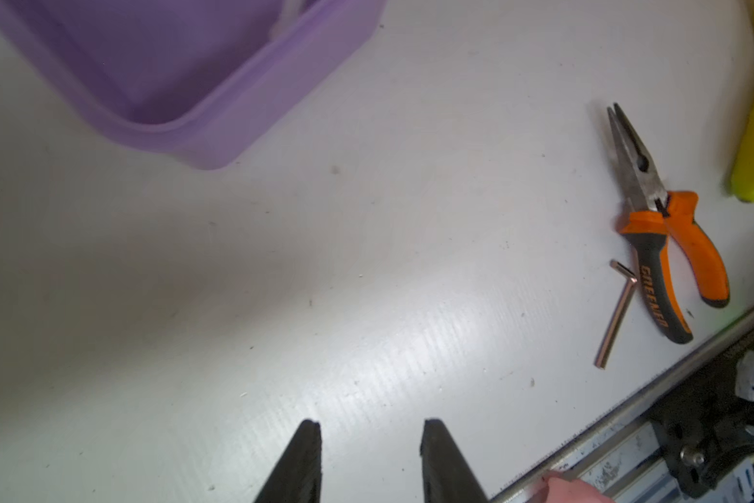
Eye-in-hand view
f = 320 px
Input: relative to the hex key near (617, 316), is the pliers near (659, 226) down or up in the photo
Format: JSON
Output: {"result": "up"}
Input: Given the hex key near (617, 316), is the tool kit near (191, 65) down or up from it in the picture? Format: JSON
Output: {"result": "up"}
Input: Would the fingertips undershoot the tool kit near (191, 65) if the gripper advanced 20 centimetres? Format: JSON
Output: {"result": false}
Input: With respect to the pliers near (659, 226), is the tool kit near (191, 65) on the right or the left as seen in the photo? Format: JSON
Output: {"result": "left"}
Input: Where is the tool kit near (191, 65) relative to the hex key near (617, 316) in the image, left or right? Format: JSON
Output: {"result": "left"}
